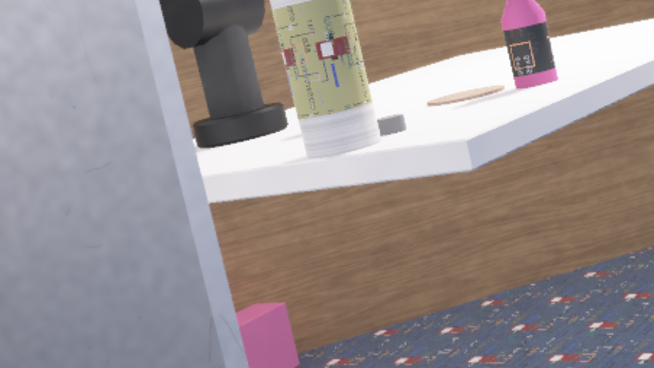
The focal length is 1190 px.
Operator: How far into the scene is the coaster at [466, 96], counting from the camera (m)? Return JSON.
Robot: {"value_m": 1.4}
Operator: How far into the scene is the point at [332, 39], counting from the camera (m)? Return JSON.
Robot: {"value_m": 1.1}
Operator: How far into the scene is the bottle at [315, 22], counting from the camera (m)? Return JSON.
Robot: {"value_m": 1.1}
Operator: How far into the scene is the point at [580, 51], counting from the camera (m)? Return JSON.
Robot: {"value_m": 1.8}
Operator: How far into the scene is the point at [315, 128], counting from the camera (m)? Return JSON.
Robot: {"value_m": 1.2}
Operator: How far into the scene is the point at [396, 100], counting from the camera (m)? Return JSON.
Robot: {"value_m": 1.6}
